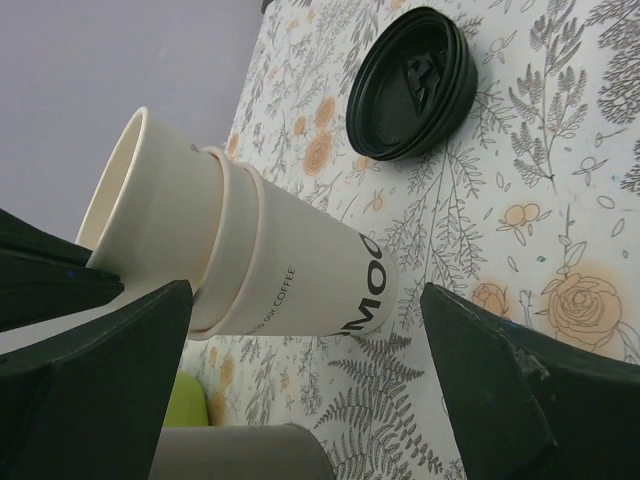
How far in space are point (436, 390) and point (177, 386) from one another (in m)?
0.264

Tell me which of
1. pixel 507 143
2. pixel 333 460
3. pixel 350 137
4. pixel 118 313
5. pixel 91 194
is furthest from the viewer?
pixel 91 194

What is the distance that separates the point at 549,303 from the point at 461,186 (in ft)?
0.261

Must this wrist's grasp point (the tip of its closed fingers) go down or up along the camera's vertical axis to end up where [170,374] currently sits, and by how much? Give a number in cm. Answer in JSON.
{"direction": "down", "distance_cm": 2.4}

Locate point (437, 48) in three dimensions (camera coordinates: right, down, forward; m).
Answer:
(0.075, -0.117, 0.234)

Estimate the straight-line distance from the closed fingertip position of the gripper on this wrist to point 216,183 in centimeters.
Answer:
5.6

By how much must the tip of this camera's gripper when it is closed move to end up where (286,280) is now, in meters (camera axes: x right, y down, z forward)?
(-0.010, -0.002, 0.023)

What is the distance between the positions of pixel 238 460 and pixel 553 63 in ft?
0.873

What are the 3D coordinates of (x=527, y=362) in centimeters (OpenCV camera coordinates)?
(4.4, 2.4, 7.9)

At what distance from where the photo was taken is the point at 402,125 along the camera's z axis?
0.817ft

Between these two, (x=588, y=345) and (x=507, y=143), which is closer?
(x=588, y=345)

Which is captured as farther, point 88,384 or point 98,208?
point 98,208

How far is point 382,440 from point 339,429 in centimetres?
3.6

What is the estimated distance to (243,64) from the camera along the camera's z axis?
1.869ft

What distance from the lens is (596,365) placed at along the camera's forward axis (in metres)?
0.073

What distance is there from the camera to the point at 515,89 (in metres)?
0.208

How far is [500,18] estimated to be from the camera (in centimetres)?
22.7

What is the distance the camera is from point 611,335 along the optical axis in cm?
14.8

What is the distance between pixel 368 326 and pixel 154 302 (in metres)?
0.143

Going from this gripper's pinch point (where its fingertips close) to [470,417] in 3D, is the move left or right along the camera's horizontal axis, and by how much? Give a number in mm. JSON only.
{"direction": "right", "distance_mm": 45}

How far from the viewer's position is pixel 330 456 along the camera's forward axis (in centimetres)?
24.5

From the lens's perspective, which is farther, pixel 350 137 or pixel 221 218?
pixel 350 137

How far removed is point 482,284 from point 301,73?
0.314 meters

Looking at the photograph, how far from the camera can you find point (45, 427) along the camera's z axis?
2.69 inches

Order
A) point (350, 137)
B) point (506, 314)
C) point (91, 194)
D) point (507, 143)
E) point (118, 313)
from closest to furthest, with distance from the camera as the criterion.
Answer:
point (118, 313) < point (506, 314) < point (507, 143) < point (350, 137) < point (91, 194)

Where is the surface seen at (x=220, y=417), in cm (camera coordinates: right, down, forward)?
(-8.6, 16.3, 36.5)

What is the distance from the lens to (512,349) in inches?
3.35
